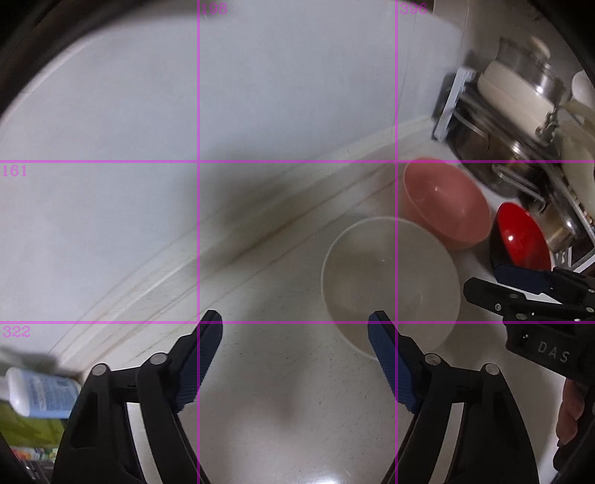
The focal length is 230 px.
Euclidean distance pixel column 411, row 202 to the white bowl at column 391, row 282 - 0.08 m
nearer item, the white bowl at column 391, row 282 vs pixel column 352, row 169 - The white bowl at column 391, row 282
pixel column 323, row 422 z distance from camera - 0.17 m
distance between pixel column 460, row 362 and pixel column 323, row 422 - 0.16 m
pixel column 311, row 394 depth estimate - 0.18 m
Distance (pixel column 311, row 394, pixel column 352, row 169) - 0.26 m
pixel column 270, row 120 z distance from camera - 0.17 m
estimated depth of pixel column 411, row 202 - 0.20 m
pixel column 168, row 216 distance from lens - 0.17 m
